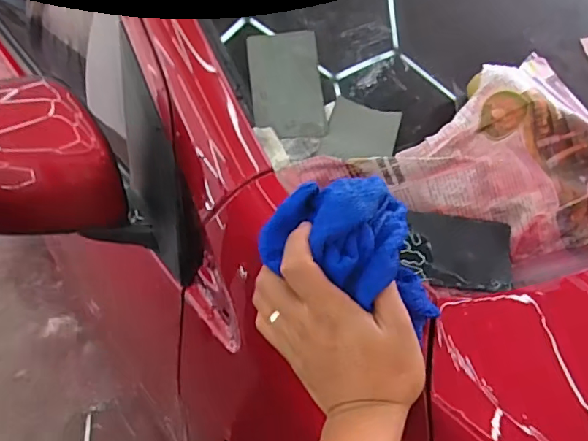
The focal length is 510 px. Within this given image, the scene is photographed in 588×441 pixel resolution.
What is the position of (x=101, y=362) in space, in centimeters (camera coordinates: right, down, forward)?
(-66.2, 48.9, 178.6)

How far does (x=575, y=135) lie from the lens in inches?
19.39

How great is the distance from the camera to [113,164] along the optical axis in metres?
0.55

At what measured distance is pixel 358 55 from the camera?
56.1 cm

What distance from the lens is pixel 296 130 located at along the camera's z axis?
1.689 ft

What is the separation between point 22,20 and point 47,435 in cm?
139.1

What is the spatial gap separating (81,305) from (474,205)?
62.99 inches

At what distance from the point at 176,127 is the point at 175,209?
0.09 metres

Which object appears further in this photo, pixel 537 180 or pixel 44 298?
pixel 44 298

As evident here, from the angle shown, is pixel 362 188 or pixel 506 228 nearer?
pixel 362 188

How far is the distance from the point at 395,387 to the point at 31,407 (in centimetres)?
148.8

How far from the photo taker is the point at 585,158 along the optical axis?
1.674 feet

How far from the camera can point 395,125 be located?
1.705 feet

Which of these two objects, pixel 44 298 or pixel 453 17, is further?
pixel 44 298

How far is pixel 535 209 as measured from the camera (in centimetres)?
48.4

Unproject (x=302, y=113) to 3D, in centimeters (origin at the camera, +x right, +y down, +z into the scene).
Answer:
(0.9, -11.0, 52.1)

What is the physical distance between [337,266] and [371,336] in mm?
54

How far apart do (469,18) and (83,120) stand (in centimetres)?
52.5

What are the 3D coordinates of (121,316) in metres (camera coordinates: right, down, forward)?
(-0.608, 0.340, 1.833)

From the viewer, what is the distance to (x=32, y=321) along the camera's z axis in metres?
1.77

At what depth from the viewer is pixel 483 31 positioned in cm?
69.0

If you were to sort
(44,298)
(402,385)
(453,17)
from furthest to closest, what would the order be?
1. (44,298)
2. (453,17)
3. (402,385)

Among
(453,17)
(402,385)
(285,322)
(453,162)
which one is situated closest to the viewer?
(402,385)
